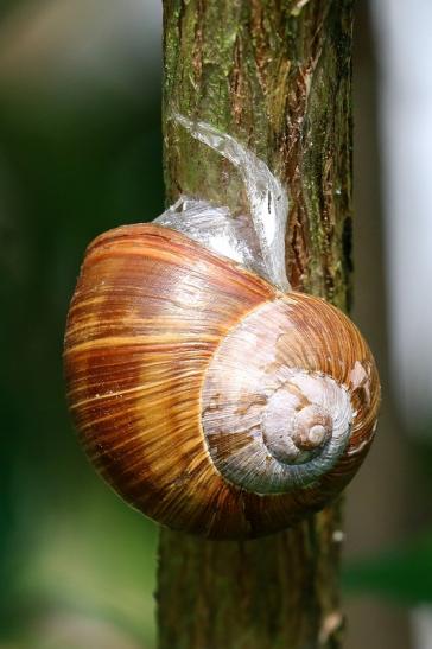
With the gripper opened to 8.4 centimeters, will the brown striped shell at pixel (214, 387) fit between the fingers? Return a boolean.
True

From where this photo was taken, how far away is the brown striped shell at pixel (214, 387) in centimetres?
16.6

